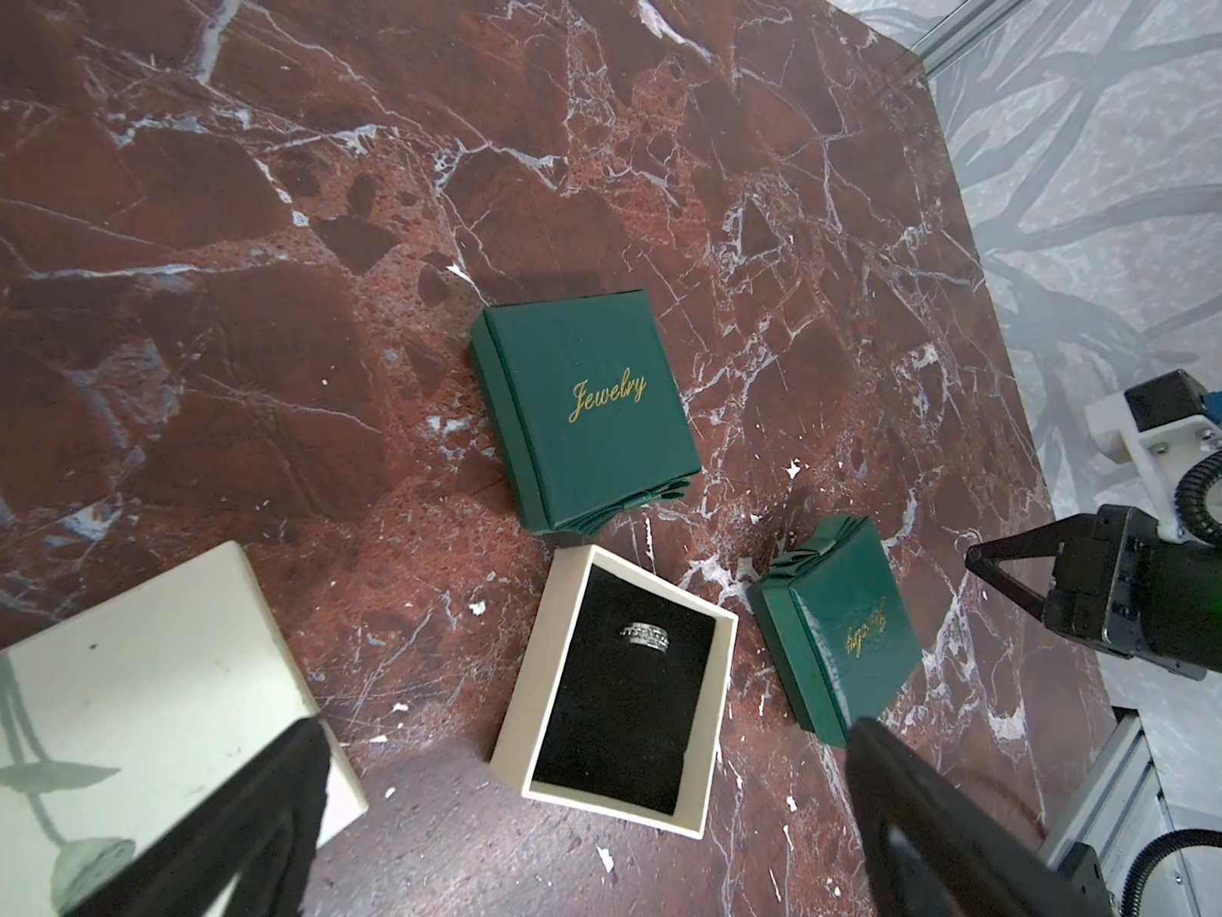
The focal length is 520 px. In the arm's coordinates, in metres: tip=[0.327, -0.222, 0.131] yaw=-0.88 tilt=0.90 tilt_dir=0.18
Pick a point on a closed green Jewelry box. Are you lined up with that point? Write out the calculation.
Closed green Jewelry box: at (586, 404)
Spot straight below the gripper: (423, 682)
Gap right in the image ≈ 0.048 m
Gap up in the image ≈ 0.100 m
Image right, in the arm's axes = (cos(yaw), sin(yaw)) = (cos(-0.88), sin(-0.88)) = (0.637, -0.771)
Image up, in the arm's axes = (-sin(yaw), cos(yaw)) = (0.771, 0.637)
Move = gap right × image right + gap up × image up = 0.048 × (0.637, -0.771) + 0.100 × (0.771, 0.637) = (0.108, 0.027) m
Goal = tip + move = (0.327, -0.222) + (0.108, 0.027) = (0.435, -0.195) m
Distance to move = √(0.108² + 0.027²) = 0.111 m
Lined up (within 0.02 m)? 0.111 ≥ 0.02, so no
